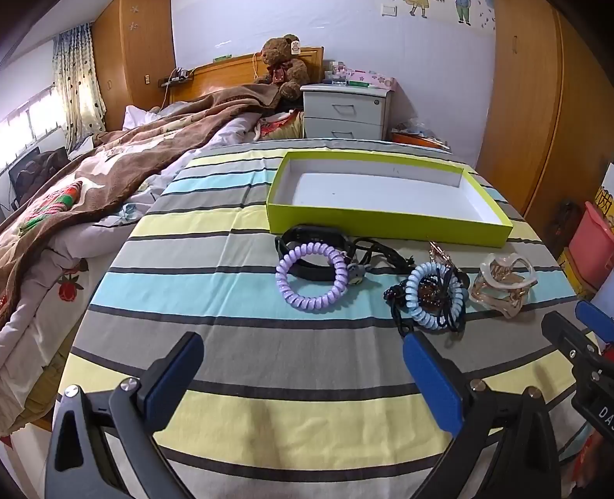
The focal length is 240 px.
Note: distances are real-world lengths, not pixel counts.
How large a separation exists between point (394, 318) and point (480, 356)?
0.079 m

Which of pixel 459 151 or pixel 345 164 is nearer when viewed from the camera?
pixel 345 164

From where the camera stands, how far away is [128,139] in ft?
3.503

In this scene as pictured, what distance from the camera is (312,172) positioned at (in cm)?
33.5

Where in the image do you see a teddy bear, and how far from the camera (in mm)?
[285, 67], 1021 mm

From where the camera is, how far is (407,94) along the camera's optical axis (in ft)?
3.722

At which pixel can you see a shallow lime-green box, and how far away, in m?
(388, 224), 0.218 m

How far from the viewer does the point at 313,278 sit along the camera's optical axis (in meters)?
0.191

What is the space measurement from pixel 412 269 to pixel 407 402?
0.115m

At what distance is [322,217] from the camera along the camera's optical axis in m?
0.220

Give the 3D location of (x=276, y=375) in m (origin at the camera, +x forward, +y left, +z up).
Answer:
(0.133, 0.019, -0.078)

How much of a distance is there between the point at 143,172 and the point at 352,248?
24.48 inches

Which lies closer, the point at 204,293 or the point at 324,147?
the point at 204,293

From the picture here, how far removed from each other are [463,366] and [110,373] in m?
0.265

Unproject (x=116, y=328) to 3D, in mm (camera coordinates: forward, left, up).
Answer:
(149, 164, -66)

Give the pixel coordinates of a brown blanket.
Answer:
(72, 198)

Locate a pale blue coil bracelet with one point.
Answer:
(436,295)

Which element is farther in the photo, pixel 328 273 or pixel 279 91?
pixel 279 91

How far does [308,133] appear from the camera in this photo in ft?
3.624

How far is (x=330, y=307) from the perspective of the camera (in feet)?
0.562

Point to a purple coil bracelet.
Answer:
[311,273]

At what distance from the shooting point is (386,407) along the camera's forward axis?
11.4cm

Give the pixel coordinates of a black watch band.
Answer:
(302, 234)
